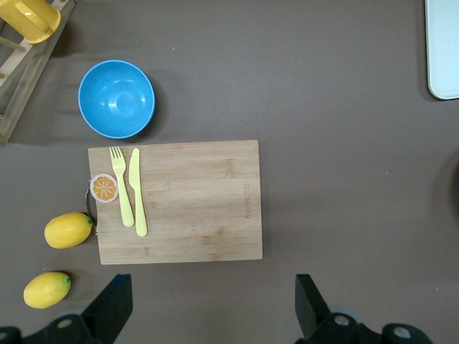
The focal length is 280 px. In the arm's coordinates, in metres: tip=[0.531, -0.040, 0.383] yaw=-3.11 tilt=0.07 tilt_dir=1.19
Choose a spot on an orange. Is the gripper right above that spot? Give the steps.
Orange: at (104, 185)
Going straight down, the gripper lands at: (232, 177)
Offset right in the image ≈ -0.248 m
Offset up in the image ≈ -0.010 m
Image right, in the arm's axes = (cos(yaw), sin(yaw)) = (cos(-3.11), sin(-3.11)) = (-1.000, -0.032)
Image up, in the arm's axes = (-sin(yaw), cos(yaw)) = (0.032, -1.000)
Move = offset right × image right + offset up × image up = -0.248 × (-1.000, -0.032) + (-0.010) × (0.032, -1.000) = (0.248, 0.018) m
Target = tip + move = (0.531, -0.040) + (0.248, 0.018) = (0.779, -0.022) m
Distance to move = √(0.248² + 0.018²) = 0.249 m
Lined up (within 0.02 m)? 0.249 ≥ 0.02, so no
